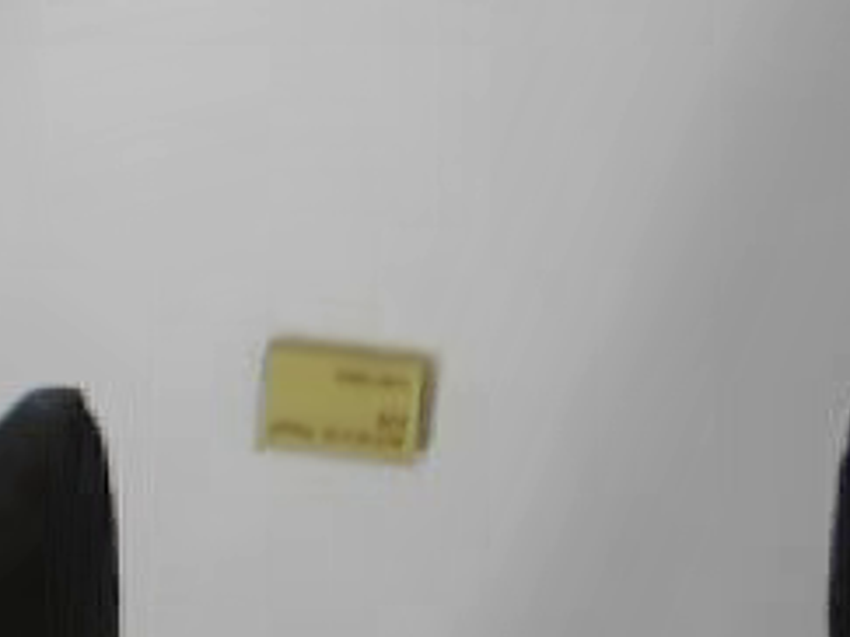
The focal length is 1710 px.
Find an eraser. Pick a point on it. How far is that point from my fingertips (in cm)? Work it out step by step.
Where the fingertips would meet: pixel (480, 510), depth: about 12.1 cm
Eraser: pixel (348, 397), depth: about 33.7 cm
Ahead = object depth - fingertip depth = 33.7 - 12.1 = 21.6 cm
Right of the fingertips: about -2.8 cm
Down from the fingertips: about 2.3 cm
Straight-line distance = sqrt(ahead^2 + right^2 + down^2) = sqrt(21.6^2 + (-2.8)^2 + 2.3^2) = 21.9 cm
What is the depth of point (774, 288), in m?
0.343
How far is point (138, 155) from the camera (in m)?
0.344
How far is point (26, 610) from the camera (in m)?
0.100
